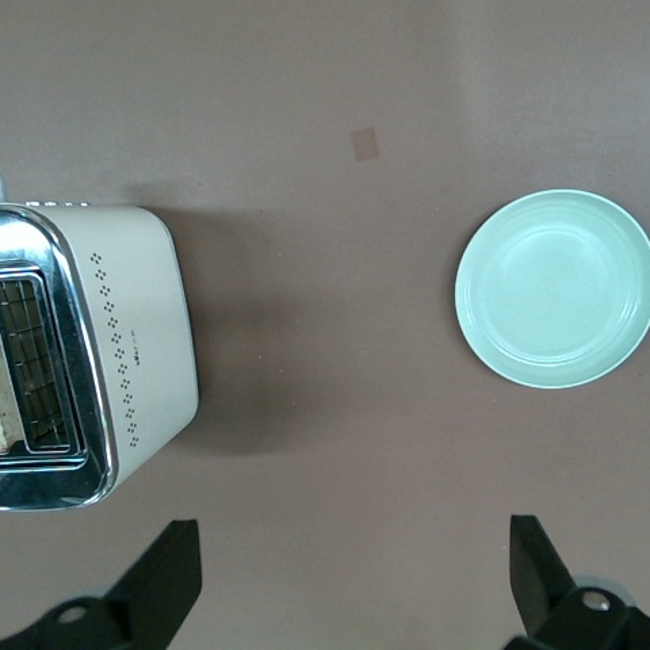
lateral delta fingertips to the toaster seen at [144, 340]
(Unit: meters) 0.21 to the left
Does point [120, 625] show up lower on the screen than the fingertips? yes
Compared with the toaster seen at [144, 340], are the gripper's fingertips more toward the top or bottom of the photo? bottom
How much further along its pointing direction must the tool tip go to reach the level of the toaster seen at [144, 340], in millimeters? 307
